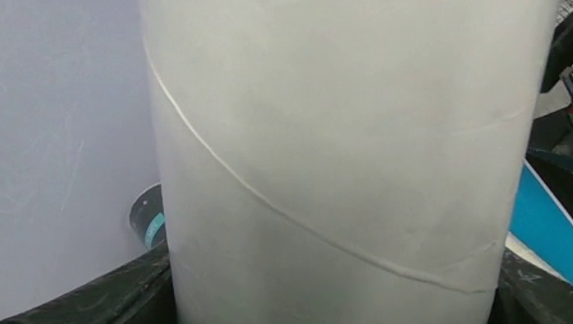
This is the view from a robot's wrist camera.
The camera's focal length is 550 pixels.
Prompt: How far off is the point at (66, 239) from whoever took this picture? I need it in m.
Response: 0.499m

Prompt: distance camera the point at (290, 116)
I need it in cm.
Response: 6.3cm

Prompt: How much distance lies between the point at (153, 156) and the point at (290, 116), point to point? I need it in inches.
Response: 23.4in

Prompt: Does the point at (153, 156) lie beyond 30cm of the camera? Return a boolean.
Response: true

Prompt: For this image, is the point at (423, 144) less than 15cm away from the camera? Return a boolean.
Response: true

